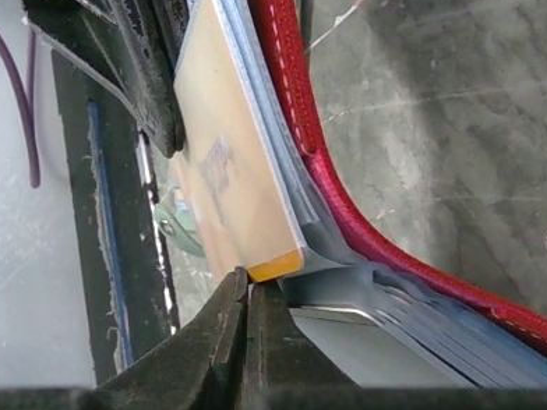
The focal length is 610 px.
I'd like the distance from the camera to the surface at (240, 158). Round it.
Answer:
13 cm
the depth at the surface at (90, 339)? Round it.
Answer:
44 cm
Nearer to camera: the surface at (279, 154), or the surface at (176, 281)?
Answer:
the surface at (279, 154)
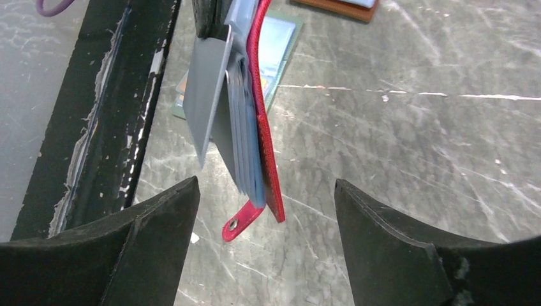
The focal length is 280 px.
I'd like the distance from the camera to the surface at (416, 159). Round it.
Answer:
27 cm
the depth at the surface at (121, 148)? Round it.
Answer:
31 cm
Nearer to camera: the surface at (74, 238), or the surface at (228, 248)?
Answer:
the surface at (74, 238)
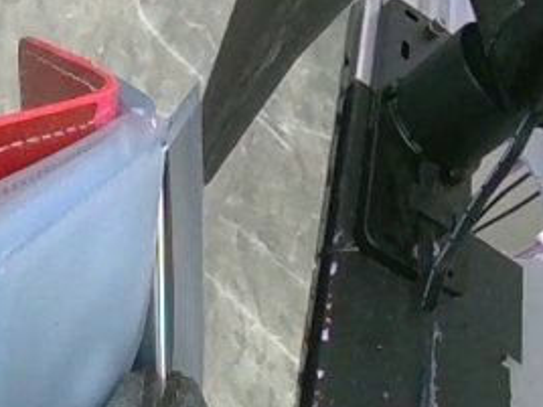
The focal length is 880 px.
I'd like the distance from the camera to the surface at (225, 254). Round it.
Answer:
39 cm
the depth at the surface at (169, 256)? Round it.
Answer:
14 cm
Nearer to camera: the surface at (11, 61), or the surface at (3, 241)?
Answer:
the surface at (3, 241)
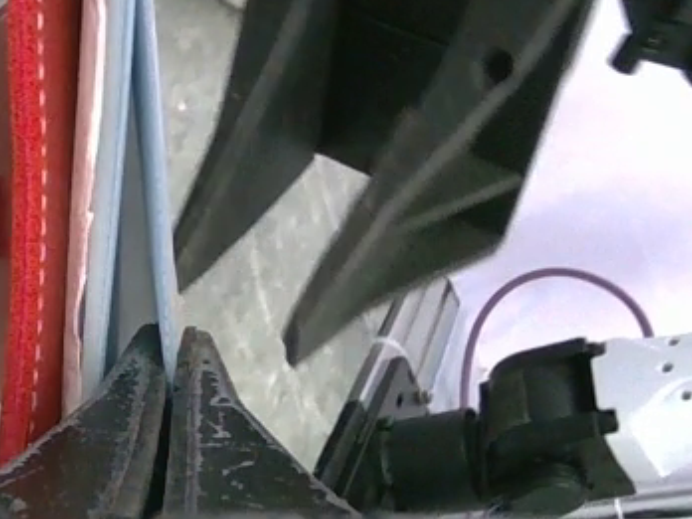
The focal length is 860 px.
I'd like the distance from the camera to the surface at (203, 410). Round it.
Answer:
10 cm
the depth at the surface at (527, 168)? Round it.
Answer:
24 cm
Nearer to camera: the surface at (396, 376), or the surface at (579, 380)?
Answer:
the surface at (579, 380)
